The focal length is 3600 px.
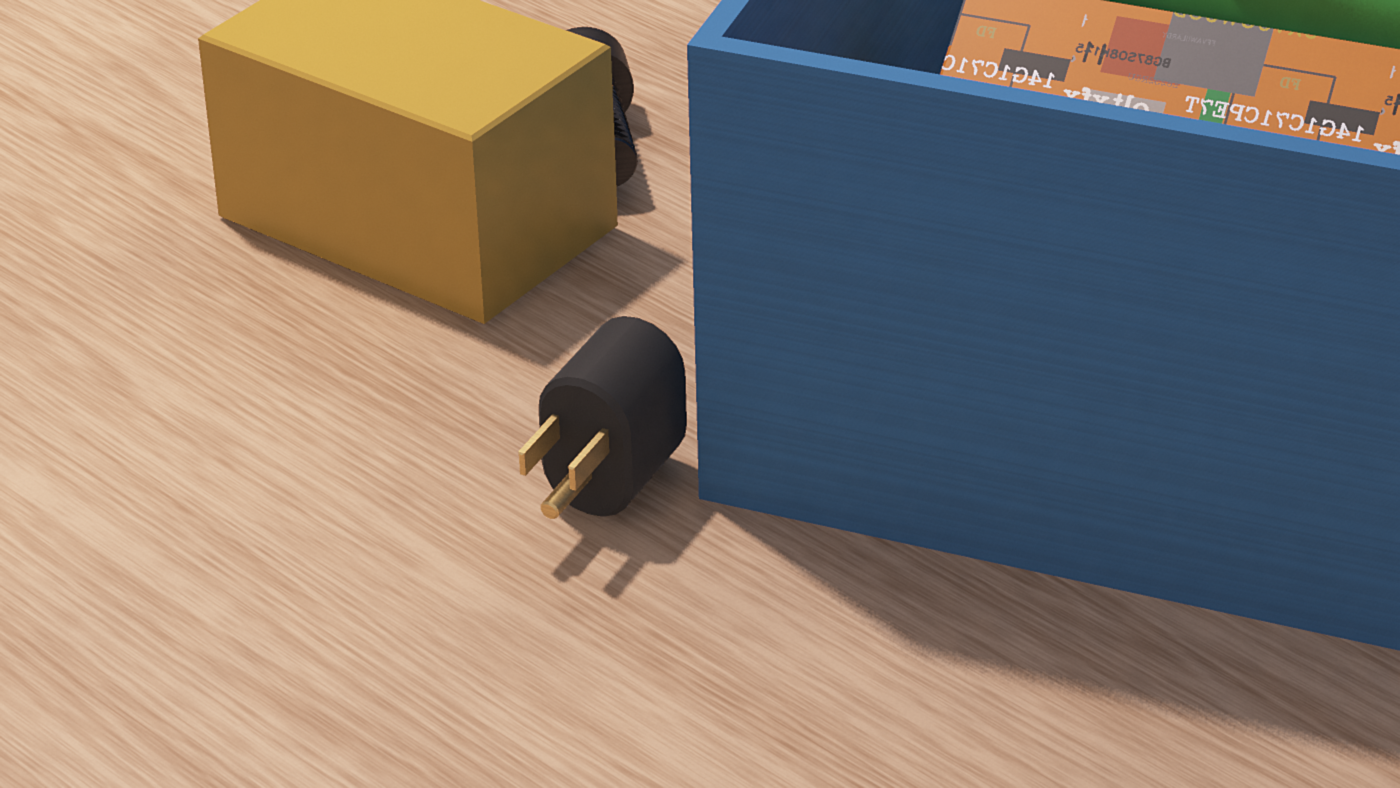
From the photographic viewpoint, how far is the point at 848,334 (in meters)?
0.786

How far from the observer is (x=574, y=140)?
893 millimetres

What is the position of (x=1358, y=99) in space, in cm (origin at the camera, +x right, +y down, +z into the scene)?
(14.7, -6.6, 80.3)

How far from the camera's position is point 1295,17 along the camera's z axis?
0.915 metres

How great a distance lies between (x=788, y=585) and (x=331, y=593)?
4.02 inches

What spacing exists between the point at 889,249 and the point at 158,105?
0.286 meters

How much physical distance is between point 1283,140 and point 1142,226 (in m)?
0.036

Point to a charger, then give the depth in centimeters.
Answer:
(609,418), 80.4 centimeters

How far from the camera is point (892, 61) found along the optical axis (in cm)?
88.9

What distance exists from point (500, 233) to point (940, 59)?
5.16 inches

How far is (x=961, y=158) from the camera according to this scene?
2.460 ft

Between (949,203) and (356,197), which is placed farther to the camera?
(356,197)

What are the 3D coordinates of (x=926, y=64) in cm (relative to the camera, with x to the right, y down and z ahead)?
(5.8, -8.4, 91.9)

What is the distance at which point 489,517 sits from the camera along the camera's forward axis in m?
0.825

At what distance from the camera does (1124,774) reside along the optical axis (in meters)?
0.748

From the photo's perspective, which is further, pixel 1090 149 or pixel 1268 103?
pixel 1268 103

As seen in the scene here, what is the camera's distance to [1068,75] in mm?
821

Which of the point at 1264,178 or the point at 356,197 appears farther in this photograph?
the point at 356,197
